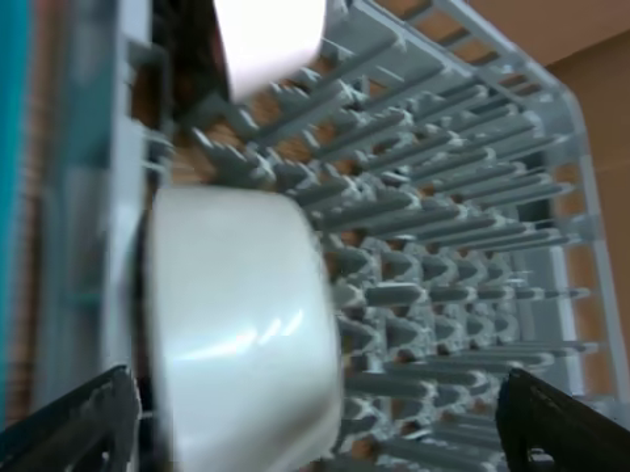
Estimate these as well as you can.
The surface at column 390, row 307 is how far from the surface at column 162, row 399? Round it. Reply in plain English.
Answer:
The surface at column 162, row 399 and the surface at column 390, row 307 sit about 25 centimeters from each other.
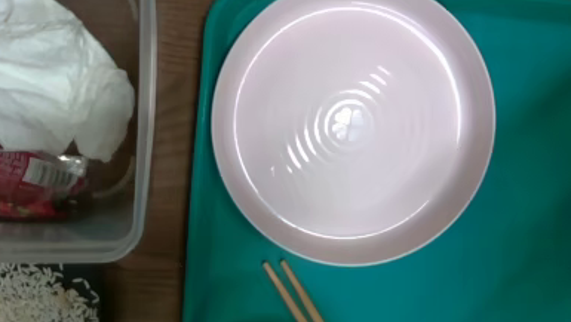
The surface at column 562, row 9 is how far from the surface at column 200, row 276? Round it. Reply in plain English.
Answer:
The surface at column 200, row 276 and the surface at column 562, row 9 sit about 31 centimeters from each other.
